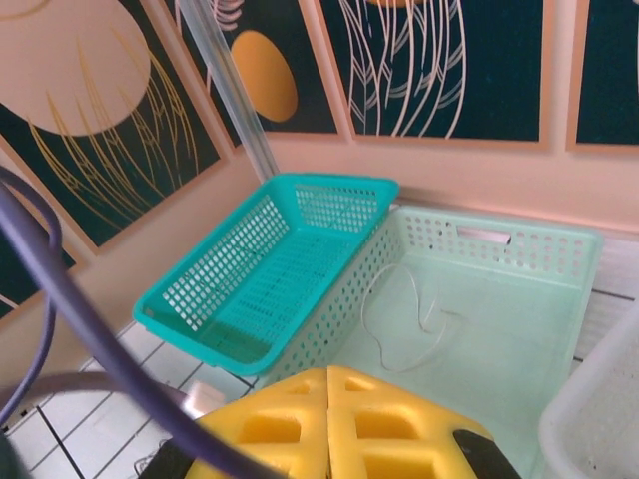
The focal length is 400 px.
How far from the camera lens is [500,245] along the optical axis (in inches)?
19.48

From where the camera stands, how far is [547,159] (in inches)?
21.03

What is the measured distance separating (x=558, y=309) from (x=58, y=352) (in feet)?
2.540

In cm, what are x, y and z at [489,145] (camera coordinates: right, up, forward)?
(24.9, 14.4, 57.3)

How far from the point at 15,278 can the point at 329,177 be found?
0.526m

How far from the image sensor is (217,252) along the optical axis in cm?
62.7

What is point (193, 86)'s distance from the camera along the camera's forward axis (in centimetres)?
77.8

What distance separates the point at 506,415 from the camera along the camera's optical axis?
1.260 feet

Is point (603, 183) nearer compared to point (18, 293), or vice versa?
point (603, 183)

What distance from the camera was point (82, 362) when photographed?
2.218ft

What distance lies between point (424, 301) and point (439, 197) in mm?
245

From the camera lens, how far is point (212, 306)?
24.56 inches

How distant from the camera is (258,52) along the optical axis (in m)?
0.737

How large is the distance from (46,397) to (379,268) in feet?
1.815

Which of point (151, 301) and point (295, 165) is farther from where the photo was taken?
point (295, 165)

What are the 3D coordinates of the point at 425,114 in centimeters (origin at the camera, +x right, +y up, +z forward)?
(16.4, 19.9, 60.6)

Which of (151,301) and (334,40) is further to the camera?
(334,40)
